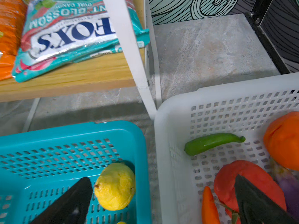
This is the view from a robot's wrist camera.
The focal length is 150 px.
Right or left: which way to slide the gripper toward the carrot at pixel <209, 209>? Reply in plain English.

My answer: right.

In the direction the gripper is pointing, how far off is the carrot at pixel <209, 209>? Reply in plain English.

About 0.046 m along the axis.

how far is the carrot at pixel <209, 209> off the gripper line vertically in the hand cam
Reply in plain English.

Nudge it 0.113 m down.

